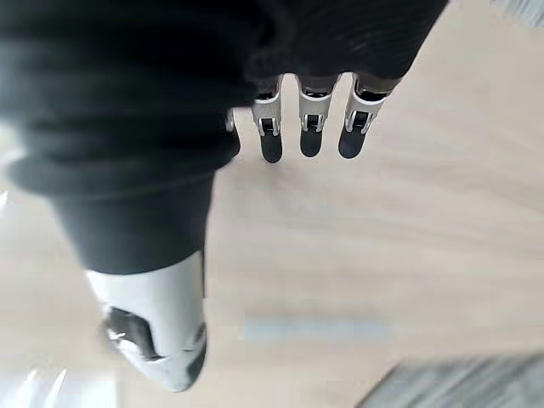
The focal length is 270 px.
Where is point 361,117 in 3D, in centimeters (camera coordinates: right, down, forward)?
(6.7, -6.5, 17.4)

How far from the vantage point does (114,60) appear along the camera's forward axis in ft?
0.12

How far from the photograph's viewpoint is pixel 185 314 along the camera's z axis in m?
0.07

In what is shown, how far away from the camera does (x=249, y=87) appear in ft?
0.23

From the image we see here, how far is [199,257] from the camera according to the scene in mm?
74

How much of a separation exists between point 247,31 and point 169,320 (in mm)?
71

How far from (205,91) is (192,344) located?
8.0 cm

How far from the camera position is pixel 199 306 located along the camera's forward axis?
0.08 m

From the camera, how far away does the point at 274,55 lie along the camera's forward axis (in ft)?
0.27

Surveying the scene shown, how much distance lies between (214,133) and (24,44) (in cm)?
3.4

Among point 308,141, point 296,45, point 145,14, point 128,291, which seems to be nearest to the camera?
point 145,14

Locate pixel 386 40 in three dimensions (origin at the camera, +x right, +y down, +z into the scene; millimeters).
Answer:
(38, -52, 79)

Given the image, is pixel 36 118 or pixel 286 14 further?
pixel 286 14

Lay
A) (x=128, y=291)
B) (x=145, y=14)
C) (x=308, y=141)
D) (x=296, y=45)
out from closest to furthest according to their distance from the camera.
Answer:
(x=145, y=14), (x=128, y=291), (x=296, y=45), (x=308, y=141)

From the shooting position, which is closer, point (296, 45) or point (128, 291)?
point (128, 291)

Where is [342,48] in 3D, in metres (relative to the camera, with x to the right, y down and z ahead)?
(0.025, -0.052, 0.082)

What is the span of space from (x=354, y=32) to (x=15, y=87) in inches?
3.11

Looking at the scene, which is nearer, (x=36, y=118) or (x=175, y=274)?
(x=36, y=118)

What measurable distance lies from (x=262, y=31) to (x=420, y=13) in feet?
0.13

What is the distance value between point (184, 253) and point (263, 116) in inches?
4.86

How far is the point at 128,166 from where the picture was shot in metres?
0.04

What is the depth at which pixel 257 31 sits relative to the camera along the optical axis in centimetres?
6.5

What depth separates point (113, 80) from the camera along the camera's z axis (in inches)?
1.51
